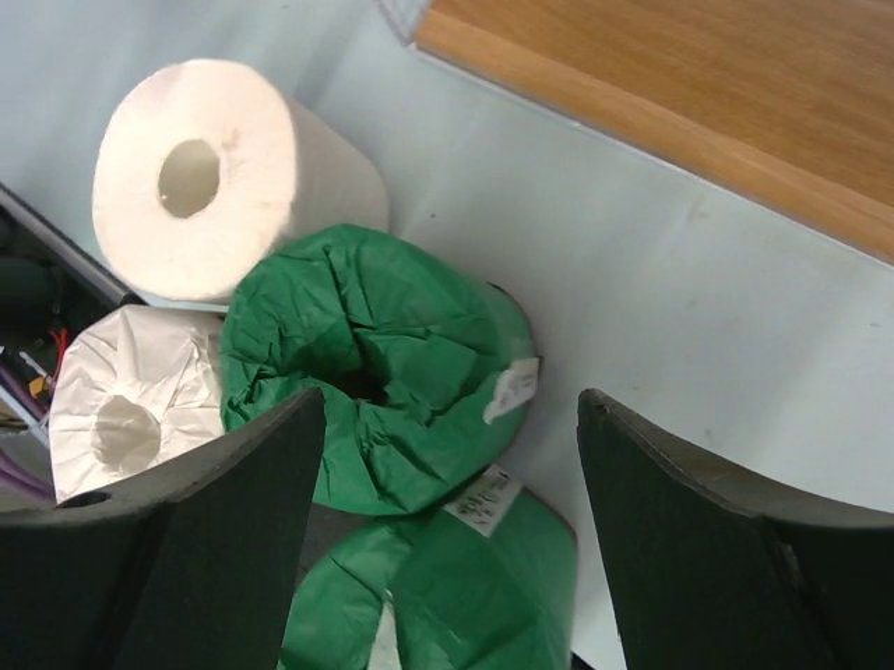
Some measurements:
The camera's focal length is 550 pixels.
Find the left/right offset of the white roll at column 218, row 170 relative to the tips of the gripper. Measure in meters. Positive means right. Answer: -0.104
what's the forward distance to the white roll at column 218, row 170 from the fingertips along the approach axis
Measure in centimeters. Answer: 13.2
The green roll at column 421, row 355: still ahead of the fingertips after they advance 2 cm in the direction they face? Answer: Yes
